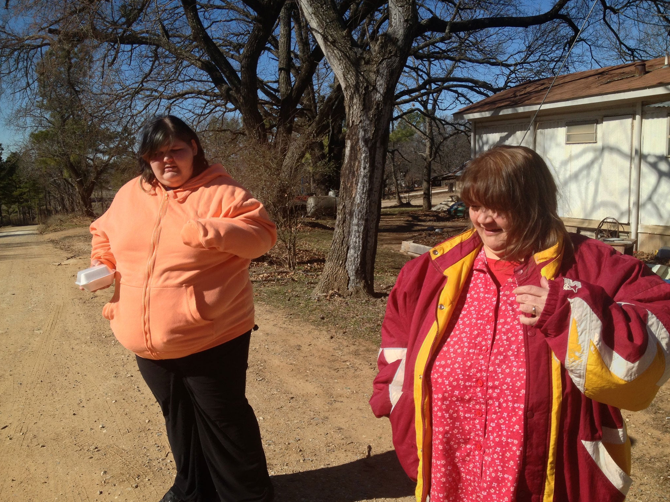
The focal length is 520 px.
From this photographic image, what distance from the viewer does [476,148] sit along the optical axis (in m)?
13.8

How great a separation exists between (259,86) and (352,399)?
1612 cm

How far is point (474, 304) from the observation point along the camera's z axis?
169 cm

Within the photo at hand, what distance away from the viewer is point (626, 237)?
403 inches

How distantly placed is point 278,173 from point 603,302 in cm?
736

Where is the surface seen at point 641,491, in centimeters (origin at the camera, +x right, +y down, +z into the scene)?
(163, 128, 279)

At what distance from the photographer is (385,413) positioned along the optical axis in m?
1.85

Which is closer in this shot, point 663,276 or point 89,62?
point 663,276

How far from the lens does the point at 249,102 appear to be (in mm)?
12616

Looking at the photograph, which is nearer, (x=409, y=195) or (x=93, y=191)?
(x=93, y=191)

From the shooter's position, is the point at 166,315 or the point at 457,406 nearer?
the point at 457,406

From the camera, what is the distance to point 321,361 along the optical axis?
194 inches

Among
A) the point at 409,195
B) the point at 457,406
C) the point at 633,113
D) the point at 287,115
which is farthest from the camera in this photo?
the point at 409,195

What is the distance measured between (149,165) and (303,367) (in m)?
2.83

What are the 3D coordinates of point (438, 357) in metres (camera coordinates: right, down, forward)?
(0.33, 0.34, 1.68)

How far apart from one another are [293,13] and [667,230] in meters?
13.2

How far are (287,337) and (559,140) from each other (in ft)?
28.8

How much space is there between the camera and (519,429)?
151 cm

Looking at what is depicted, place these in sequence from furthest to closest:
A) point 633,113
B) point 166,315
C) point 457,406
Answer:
point 633,113, point 166,315, point 457,406

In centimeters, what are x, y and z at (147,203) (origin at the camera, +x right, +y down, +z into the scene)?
(-85, -22, 238)

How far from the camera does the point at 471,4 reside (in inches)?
468

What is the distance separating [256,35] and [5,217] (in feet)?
169

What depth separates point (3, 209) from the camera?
56.0 meters
